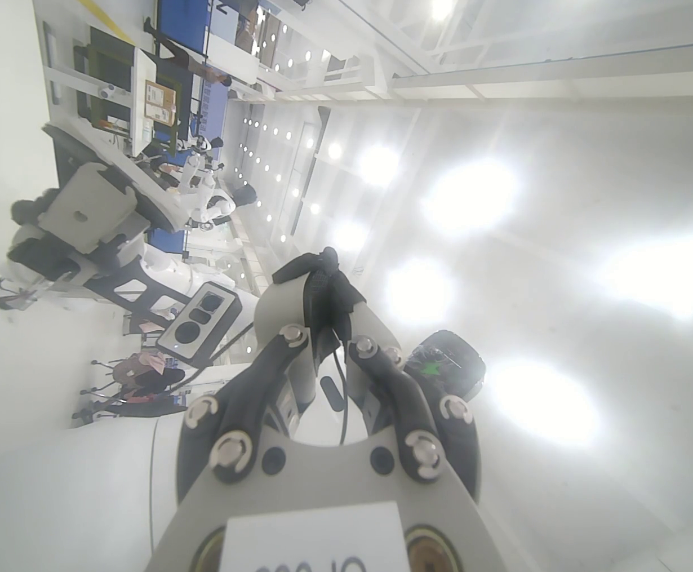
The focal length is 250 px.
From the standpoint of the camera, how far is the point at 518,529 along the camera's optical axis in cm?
216.5

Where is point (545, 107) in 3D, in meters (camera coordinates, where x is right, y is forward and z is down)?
(1.464, 1.914, -1.325)

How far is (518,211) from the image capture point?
2.22 m

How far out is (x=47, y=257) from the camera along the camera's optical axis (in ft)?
0.48

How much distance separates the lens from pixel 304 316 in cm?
11.4

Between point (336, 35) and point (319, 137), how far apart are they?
2903 mm

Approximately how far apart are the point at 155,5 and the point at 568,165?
15.300ft

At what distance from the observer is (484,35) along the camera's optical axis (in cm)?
223.9

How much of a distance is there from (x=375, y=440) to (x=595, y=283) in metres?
2.41

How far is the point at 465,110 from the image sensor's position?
244.6cm

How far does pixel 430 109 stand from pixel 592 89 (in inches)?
59.53

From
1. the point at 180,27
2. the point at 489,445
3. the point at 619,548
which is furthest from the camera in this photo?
the point at 180,27

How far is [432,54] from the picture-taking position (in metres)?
2.44

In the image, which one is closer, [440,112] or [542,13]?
[542,13]

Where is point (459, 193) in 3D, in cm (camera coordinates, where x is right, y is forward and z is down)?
(104.4, 239.1, -86.8)

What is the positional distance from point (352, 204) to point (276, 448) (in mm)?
4265

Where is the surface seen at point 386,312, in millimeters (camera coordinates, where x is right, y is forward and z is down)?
(513, 3378, 347)

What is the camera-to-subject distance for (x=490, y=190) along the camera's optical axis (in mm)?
2151

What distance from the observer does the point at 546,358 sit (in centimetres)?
206.4

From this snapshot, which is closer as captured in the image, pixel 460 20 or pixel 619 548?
pixel 619 548

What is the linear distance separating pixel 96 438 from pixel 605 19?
2.87 m

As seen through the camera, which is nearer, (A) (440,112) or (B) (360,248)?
(A) (440,112)

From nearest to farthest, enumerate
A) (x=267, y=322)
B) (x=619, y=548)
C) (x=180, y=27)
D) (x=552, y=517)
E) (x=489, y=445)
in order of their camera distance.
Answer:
(x=267, y=322), (x=619, y=548), (x=552, y=517), (x=489, y=445), (x=180, y=27)
